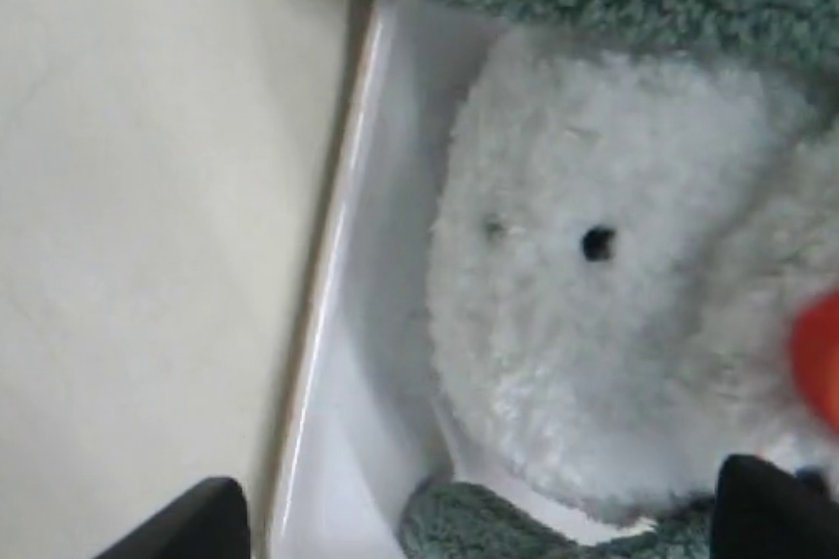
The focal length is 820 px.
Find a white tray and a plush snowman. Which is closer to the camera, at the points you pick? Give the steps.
White tray: at (367, 442), depth ≈ 27.2 cm
Plush snowman: at (606, 165), depth ≈ 17.1 cm
Comparison: 17.1 < 27.2
Closer: plush snowman
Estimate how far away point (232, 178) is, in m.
0.22
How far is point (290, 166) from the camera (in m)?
0.23
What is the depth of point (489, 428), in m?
0.20
